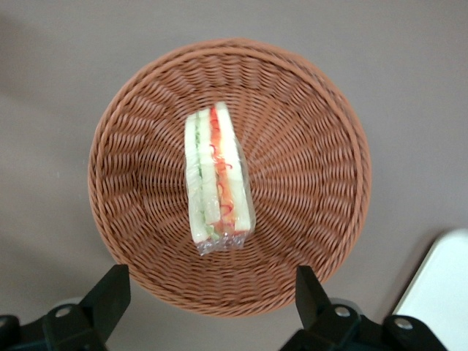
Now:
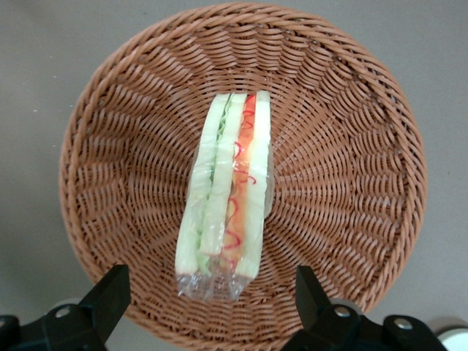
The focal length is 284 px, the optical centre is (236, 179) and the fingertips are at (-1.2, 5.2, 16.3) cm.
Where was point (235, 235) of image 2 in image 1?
[227, 206]
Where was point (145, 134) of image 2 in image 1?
[145, 164]
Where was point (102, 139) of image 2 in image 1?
[114, 177]
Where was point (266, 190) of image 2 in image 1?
[241, 170]
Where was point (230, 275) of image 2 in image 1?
[232, 233]
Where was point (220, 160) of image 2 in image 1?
[202, 160]
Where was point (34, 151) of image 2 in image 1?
[64, 204]
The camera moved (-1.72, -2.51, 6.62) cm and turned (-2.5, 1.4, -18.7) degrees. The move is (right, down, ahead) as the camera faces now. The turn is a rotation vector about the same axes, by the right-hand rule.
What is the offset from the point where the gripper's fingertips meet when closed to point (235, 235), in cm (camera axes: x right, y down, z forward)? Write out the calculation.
Same point in image 1: (227, 206)
Lens distortion: small
With the camera's turn undone = (227, 206) rotated by (2.5, -1.4, 18.7) degrees = (214, 188)
Shift in y = 188 - 235 = -47 px
Pixels from centre = 188 - 179 = 9 px
Depth = (focal length * move down - pixels from centre * move ahead) / shift = (284 * (-2.51) - 9 * 6.62) / (-47) = (-712.84 - 59.58) / (-47) = -772.42 / (-47) = 16.4 cm
Right of the camera = (x - centre x) * depth / focal length = (235 - 236) * 16.4 / 284 = -0.1 cm
Down from the camera = (y - centre y) * depth / focal length = (235 - 179) * 16.4 / 284 = 3.2 cm
From the fingertips = (right, down, depth) - fingertips = (-0.1, 3.2, 16.4) - (-1.2, 5.2, 16.3) = (1.1, -2.0, 0.1) cm
Between the fingers? no
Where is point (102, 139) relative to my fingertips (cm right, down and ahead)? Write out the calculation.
Same point in image 1: (114, 177)
Lens distortion: small
With the camera's turn undone = (114, 177) rotated by (2.5, -1.4, 18.7) degrees = (115, 124)
Shift in y = 124 - 139 = -15 px
Pixels from centre = 124 - 179 = -55 px
Depth = (focal length * move down - pixels from centre * move ahead) / shift = (284 * (-2.51) - (-55) * 6.62) / (-15) = (-712.84 - (-364.1)) / (-15) = -348.74 / (-15) = 23.2 cm
Right of the camera = (x - centre x) * depth / focal length = (102 - 236) * 23.2 / 284 = -10.9 cm
Down from the camera = (y - centre y) * depth / focal length = (139 - 179) * 23.2 / 284 = -3.3 cm
From the fingertips = (right, down, depth) - fingertips = (-10.9, -3.3, 23.2) - (-1.2, 5.2, 16.3) = (-9.7, -8.5, 6.9) cm
Between the fingers? no
